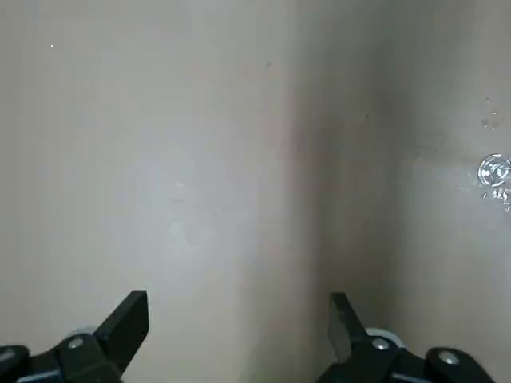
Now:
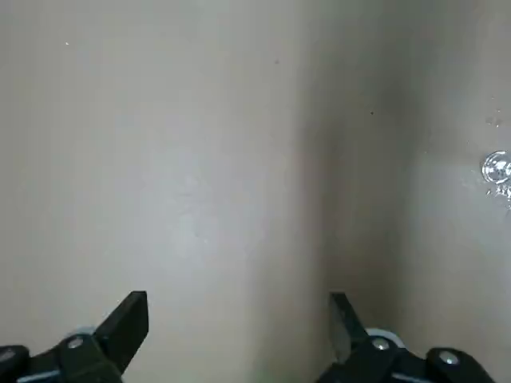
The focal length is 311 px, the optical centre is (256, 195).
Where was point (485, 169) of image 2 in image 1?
[481, 172]
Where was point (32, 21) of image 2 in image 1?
[18, 21]
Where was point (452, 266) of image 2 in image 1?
[447, 269]
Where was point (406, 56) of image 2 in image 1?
[402, 57]
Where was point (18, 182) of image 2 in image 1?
[7, 185]
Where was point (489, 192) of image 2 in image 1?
[486, 195]
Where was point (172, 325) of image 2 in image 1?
[166, 329]
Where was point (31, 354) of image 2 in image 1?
on the gripper
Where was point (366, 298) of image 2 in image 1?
[360, 301]
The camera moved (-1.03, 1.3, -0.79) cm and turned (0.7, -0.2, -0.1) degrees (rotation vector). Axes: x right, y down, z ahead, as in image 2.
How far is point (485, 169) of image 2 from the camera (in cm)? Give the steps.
In image 1: (481, 172)
Lens distortion: small
With the camera's turn undone = (481, 172) rotated by (-0.7, 0.2, 0.1) degrees = (483, 176)
Parallax in y = 176 - 169 = 7 px, too small to triangulate
Depth by eye ~ 56.4 cm
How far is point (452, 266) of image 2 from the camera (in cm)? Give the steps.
In image 1: (447, 269)
Lens distortion: small
With the camera's turn undone = (447, 269) rotated by (-0.7, 0.2, 0.1) degrees = (449, 274)
Parallax in y = 274 - 266 = 8 px, too small to triangulate
Depth by eye ~ 60.3 cm
